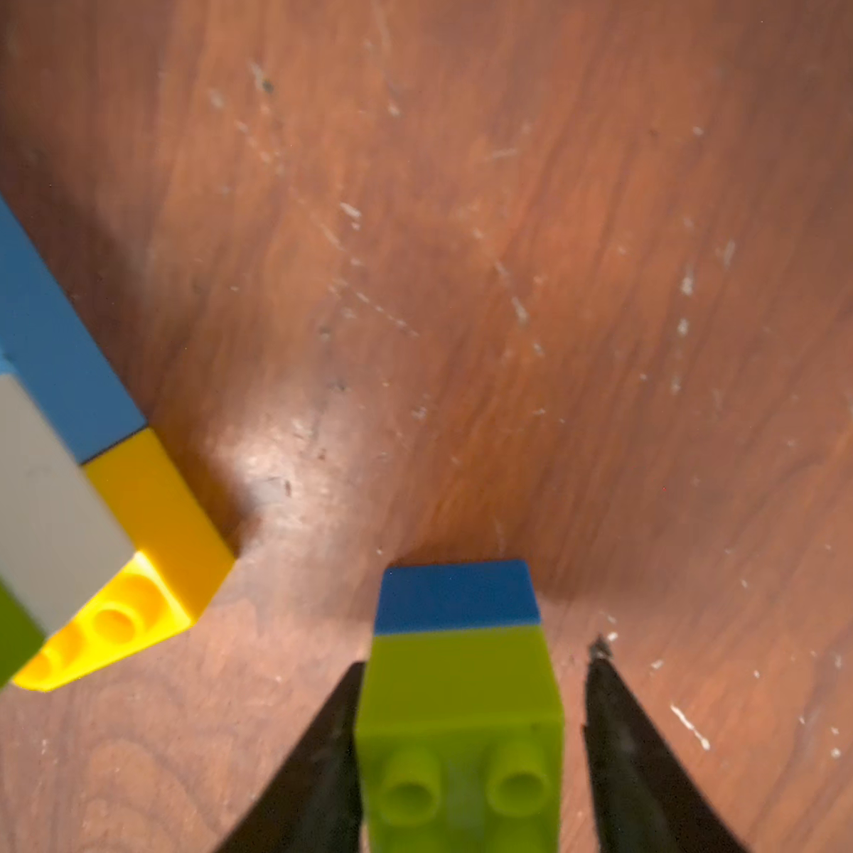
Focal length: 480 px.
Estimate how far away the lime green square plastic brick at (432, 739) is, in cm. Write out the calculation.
Actual size ≈ 3.0 cm
Edges: (355, 739), (561, 739)
Apparent size = 561 − 355 = 206 px
Distance = focal length × actual size / apparent size = 480 × 3.0 / 206 = 7.0 cm
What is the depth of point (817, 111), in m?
0.085
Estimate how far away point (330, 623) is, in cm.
10.7
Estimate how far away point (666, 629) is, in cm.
11.5
